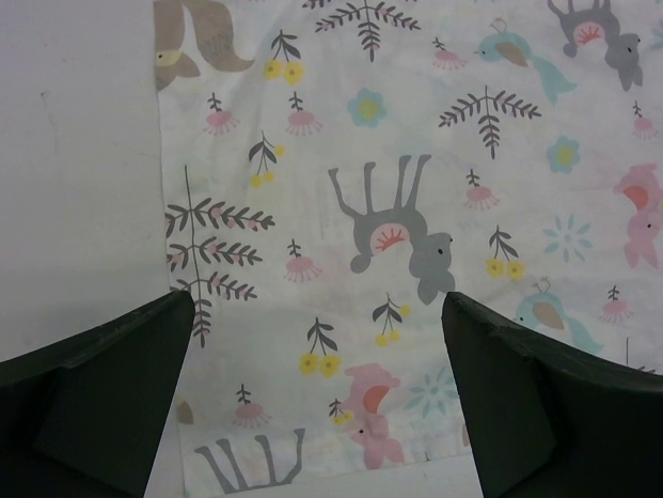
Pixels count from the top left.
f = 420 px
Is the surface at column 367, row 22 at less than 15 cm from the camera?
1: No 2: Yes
1

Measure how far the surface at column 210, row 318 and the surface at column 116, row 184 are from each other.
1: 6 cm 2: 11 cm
2

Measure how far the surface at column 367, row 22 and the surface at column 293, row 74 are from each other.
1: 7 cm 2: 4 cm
1

